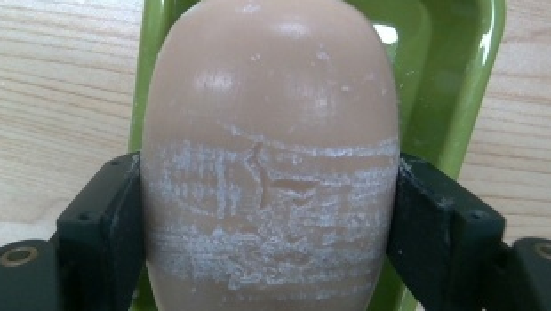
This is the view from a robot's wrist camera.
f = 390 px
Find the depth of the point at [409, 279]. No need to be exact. The camera sees the point at [409, 279] at a depth of 8 cm.
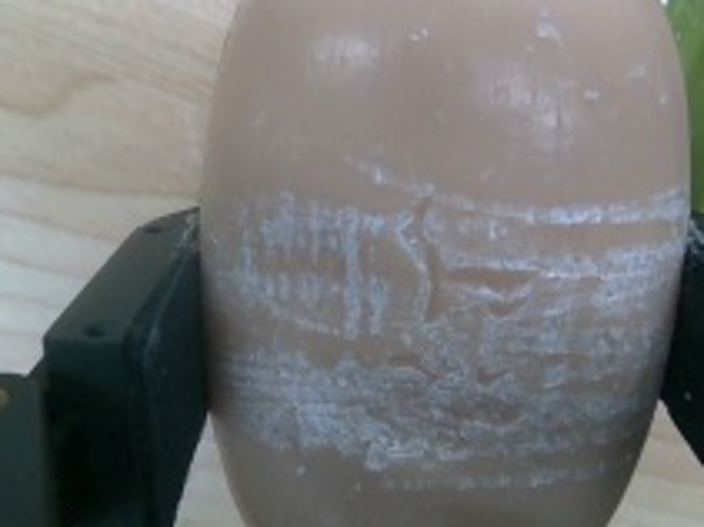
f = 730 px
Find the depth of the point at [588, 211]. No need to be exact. The camera sees the point at [588, 211] at a depth of 7 cm.
